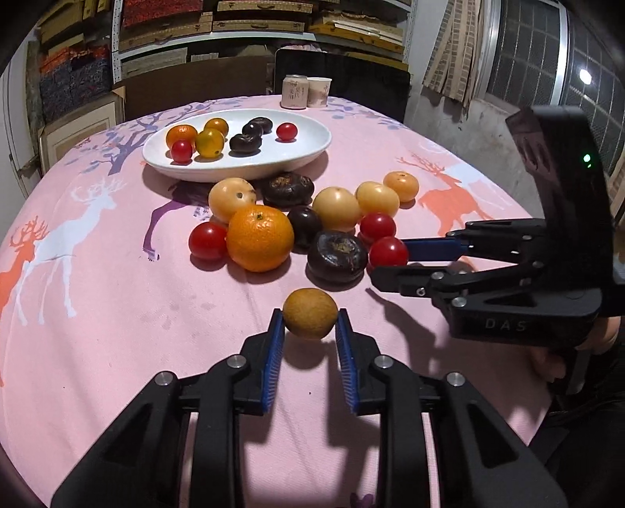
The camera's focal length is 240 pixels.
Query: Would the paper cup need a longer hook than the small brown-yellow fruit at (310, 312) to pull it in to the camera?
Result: yes
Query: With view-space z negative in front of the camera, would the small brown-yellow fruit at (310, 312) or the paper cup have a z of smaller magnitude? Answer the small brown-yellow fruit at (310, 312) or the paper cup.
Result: the small brown-yellow fruit
